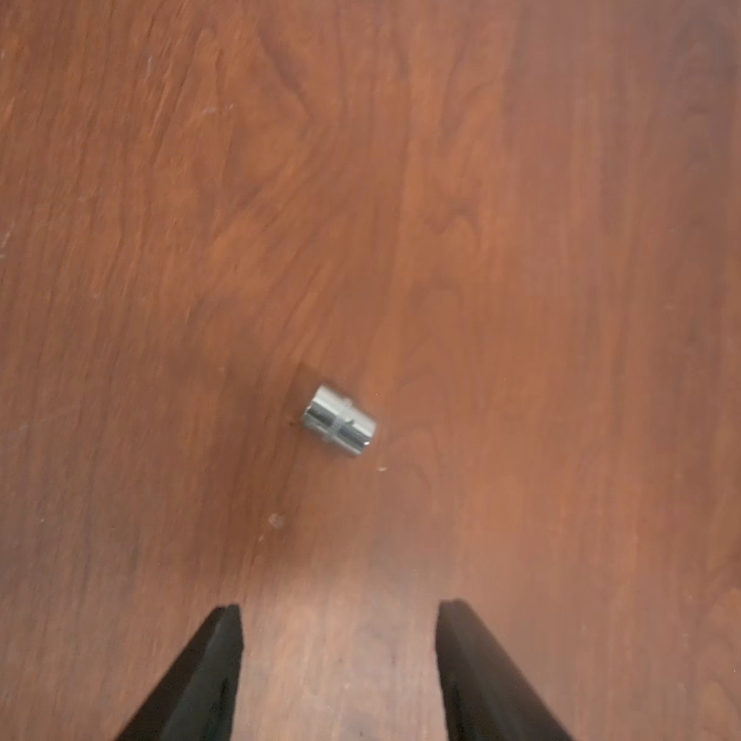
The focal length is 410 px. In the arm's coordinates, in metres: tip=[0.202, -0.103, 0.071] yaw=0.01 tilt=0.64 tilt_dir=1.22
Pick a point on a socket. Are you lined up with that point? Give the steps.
Socket: pixel (339, 421)
Where the gripper would land if it went straight down: (303, 545)
Offset right in the image ≈ 0.009 m
Offset up in the image ≈ 0.043 m
Image right, in the arm's axes = (cos(yaw), sin(yaw)) = (cos(0.01), sin(0.01)) = (1.000, 0.010)
Image up, in the arm's axes = (-sin(yaw), cos(yaw)) = (-0.010, 1.000)
Move = offset right × image right + offset up × image up = 0.009 × (1.000, 0.010) + 0.043 × (-0.010, 1.000) = (0.009, 0.043) m
Target = tip + move = (0.202, -0.103) + (0.009, 0.043) = (0.211, -0.060) m
Distance to move = √(0.009² + 0.043²) = 0.044 m
Lined up (within 0.02 m)? 0.044 ≥ 0.02, so no
